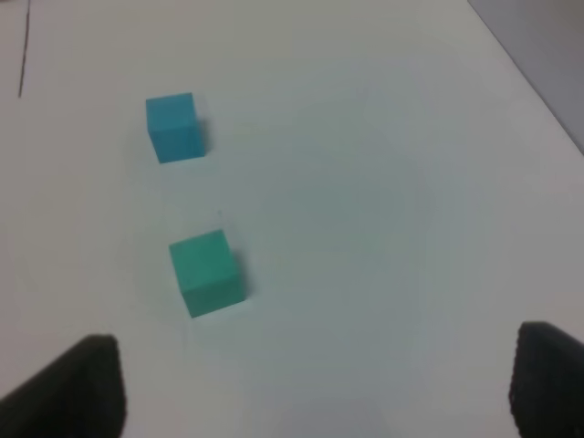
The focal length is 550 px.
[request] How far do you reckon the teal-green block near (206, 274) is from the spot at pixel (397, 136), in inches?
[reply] About 8.7 inches.
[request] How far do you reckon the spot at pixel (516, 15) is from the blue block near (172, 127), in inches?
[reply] About 13.2 inches.
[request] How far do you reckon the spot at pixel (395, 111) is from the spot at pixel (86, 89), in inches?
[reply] About 11.3 inches.
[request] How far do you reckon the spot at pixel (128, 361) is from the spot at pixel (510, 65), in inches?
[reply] About 17.0 inches.
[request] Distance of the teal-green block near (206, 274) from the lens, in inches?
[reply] Roughly 13.7 inches from the viewpoint.
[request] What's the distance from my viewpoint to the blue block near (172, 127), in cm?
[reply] Roughly 43.2 centimetres.
